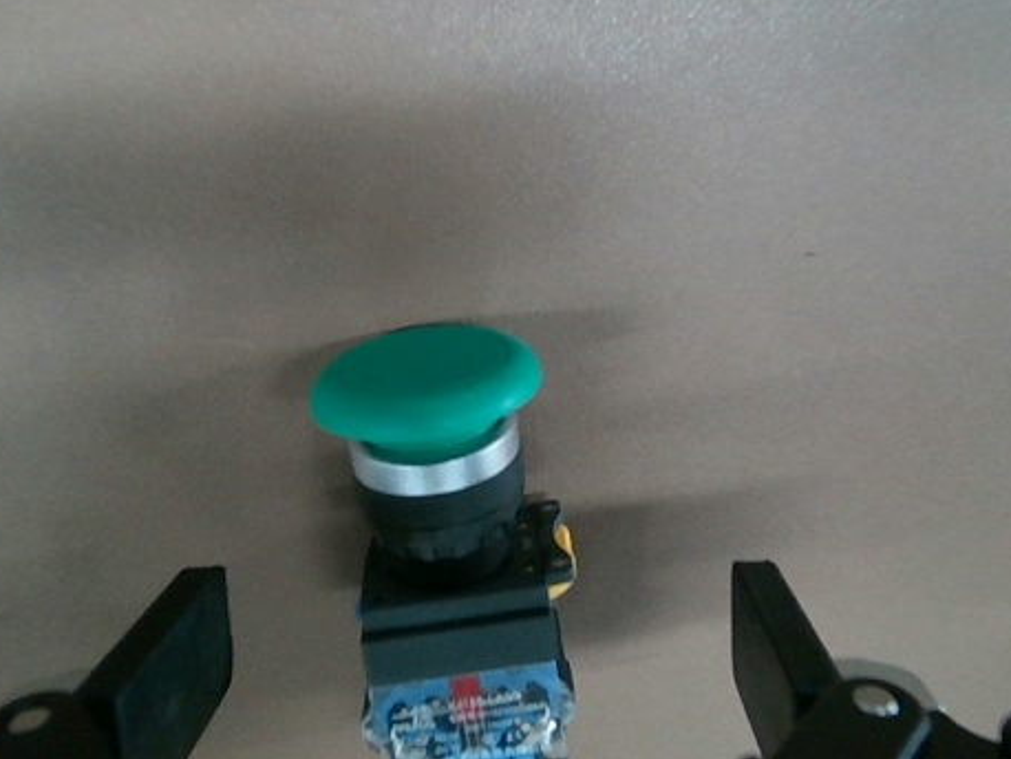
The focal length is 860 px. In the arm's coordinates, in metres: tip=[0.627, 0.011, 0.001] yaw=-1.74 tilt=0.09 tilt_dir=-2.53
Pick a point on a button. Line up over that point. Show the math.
Button: pixel (455, 574)
Where the gripper would land: (480, 579)
Offset right in the image ≈ -0.004 m
Offset up in the image ≈ 0.010 m
Image right, in the arm's axes = (cos(yaw), sin(yaw)) = (cos(-1.74), sin(-1.74)) = (-0.168, -0.986)
Image up, in the arm's axes = (-sin(yaw), cos(yaw)) = (0.986, -0.168)
Move = offset right * image right + offset up * image up = -0.004 * (-0.168, -0.986) + 0.010 * (0.986, -0.168) = (0.011, 0.002) m
Goal = tip + move = (0.627, 0.011) + (0.011, 0.002) = (0.638, 0.013) m
Length of the move = sqrt(0.011^2 + 0.002^2) = 0.011 m
Lined up before moving (within 0.02 m)? 0.011 < 0.02, so yes
